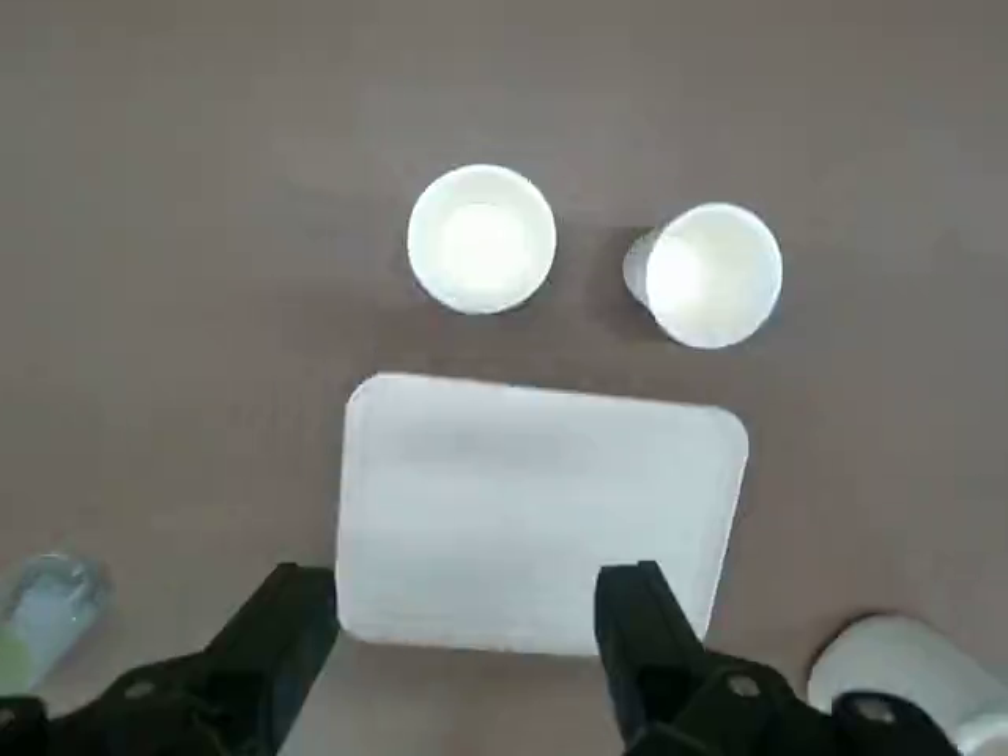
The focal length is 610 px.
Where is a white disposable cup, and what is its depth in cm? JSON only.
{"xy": [704, 271], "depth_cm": 43.2}
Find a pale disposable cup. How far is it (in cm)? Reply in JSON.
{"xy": [890, 654], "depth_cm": 47.3}
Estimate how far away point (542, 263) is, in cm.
34.0
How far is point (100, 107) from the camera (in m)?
0.40
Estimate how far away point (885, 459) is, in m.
0.49
